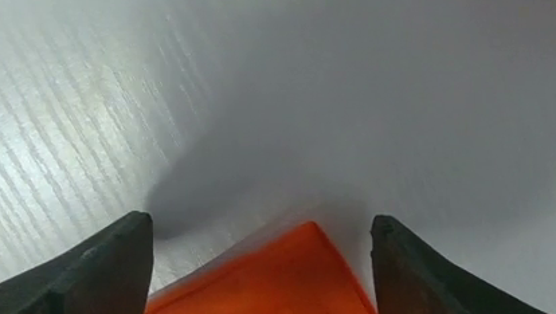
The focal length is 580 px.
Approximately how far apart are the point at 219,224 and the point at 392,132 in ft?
0.166

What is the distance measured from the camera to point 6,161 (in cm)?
14.7

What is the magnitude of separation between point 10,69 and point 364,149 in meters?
0.090

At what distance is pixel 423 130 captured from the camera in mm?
148

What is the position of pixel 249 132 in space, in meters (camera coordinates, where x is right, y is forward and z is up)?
(-0.007, 0.147, 0.006)

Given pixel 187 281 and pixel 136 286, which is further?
pixel 187 281

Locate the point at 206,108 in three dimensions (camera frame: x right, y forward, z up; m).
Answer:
(-0.018, 0.145, 0.012)

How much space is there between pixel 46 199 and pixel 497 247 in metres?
0.119

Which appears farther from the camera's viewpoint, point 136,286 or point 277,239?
point 277,239

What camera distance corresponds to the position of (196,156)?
148mm

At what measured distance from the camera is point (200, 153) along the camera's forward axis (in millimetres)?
148

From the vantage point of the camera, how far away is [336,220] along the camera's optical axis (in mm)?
153

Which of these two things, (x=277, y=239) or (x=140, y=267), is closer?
(x=140, y=267)

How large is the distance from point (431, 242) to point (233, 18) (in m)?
0.078

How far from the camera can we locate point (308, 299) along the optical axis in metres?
0.158

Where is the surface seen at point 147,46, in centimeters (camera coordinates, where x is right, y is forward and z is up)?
(-3.2, 14.1, 2.7)

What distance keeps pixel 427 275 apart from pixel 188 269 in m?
0.076

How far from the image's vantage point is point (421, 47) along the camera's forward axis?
142 mm

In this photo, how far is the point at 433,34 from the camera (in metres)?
0.142

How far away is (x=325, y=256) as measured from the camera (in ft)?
0.510

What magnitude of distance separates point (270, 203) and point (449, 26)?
6.3 cm
